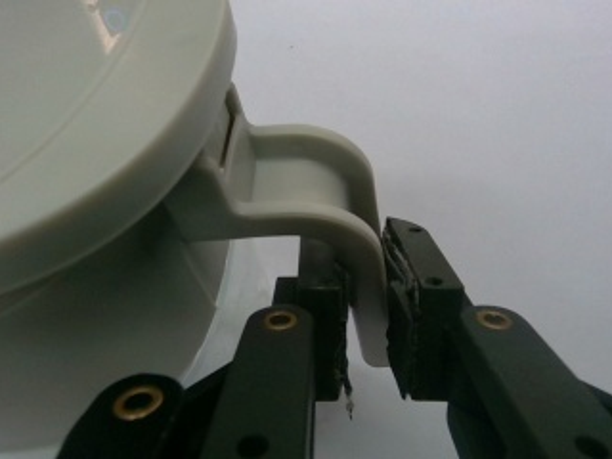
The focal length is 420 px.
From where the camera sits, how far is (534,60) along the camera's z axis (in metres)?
0.244

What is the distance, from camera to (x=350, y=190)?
0.104 m

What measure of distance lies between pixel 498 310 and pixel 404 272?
0.067 feet

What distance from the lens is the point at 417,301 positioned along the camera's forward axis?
0.076 m

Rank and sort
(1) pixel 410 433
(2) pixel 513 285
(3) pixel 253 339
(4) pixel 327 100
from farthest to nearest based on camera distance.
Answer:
1. (4) pixel 327 100
2. (2) pixel 513 285
3. (1) pixel 410 433
4. (3) pixel 253 339

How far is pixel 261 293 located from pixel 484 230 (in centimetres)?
10.2

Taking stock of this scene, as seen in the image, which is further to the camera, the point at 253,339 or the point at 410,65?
the point at 410,65

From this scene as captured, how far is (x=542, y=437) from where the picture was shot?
47 millimetres

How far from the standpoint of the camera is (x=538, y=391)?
0.054 metres

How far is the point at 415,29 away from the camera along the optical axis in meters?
0.284

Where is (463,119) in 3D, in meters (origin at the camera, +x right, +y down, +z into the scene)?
(0.087, -0.060, 0.224)

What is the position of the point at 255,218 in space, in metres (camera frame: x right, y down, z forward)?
(-0.009, -0.002, 0.077)

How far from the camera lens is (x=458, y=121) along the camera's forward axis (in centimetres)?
22.4

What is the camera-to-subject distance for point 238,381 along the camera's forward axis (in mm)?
58

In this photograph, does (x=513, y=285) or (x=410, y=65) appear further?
(x=410, y=65)

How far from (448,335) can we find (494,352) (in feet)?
0.041
